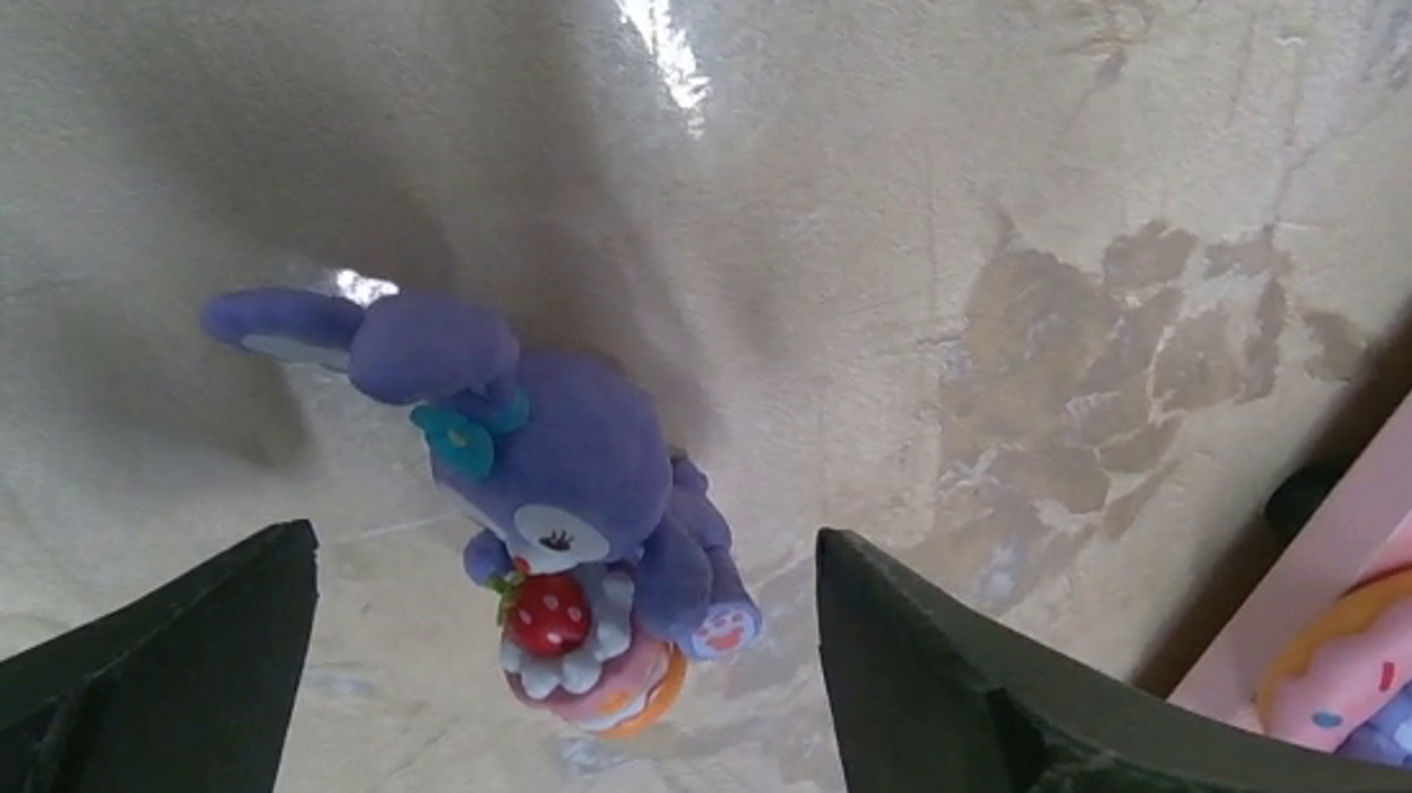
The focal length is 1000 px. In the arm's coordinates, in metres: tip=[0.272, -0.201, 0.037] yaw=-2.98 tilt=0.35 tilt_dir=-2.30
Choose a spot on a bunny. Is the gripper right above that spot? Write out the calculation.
Bunny: pixel (566, 477)
Going straight down, the gripper lands at: (559, 549)
Offset right in the picture ≈ 0.000 m
Offset up in the picture ≈ 0.019 m
Picture right, in the arm's axes = (cos(yaw), sin(yaw)) = (cos(-2.98), sin(-2.98)) = (-0.987, -0.161)
Picture up, in the arm's axes = (-sin(yaw), cos(yaw)) = (0.161, -0.987)
Move = offset right × picture right + offset up × picture up = 0.000 × (-0.987, -0.161) + 0.019 × (0.161, -0.987) = (0.003, -0.019) m
Target = tip + move = (0.272, -0.201) + (0.003, -0.019) = (0.275, -0.220) m
Length of the move = √(0.003² + (-0.019)²) = 0.019 m
Lined up (within 0.02 m)? 0.019 < 0.02, so yes
